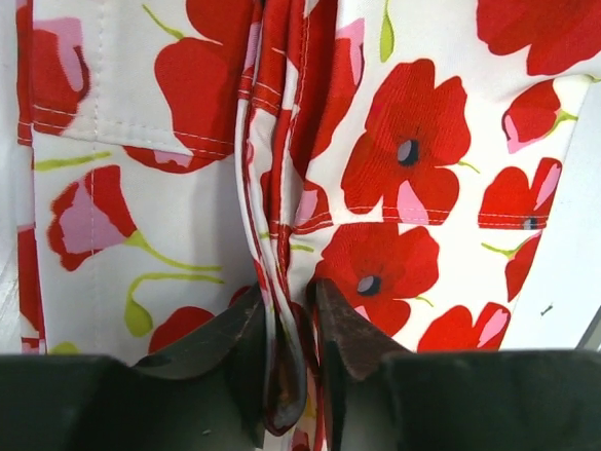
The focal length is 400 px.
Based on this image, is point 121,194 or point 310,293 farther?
point 310,293

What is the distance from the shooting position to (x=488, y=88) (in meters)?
0.144

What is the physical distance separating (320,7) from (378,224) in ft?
0.233

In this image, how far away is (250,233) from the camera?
4.66 inches

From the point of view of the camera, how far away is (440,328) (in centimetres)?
17.6

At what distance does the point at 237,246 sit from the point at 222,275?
0.037ft

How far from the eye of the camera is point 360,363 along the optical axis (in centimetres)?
7.0

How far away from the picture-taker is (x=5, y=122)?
3.93 inches

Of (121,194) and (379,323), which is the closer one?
(121,194)

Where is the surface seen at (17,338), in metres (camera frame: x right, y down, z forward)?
(-0.081, 0.033, 0.115)

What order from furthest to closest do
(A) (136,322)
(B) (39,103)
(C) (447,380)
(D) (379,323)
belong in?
(D) (379,323) → (A) (136,322) → (B) (39,103) → (C) (447,380)

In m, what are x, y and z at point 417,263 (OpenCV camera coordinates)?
(0.046, 0.015, 0.156)

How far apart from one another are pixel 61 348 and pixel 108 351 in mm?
13

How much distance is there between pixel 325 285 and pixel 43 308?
0.082m

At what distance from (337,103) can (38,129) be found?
0.259 feet

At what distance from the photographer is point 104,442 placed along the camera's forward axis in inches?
1.55

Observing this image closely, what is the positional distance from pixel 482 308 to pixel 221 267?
124 millimetres

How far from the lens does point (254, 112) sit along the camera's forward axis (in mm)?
113

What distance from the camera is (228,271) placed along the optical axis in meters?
0.133

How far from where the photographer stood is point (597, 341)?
0.306m

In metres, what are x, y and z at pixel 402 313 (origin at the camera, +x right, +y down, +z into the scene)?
(0.042, 0.036, 0.163)

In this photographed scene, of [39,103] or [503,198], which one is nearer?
[39,103]

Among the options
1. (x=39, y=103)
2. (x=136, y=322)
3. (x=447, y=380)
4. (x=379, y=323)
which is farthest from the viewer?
(x=379, y=323)
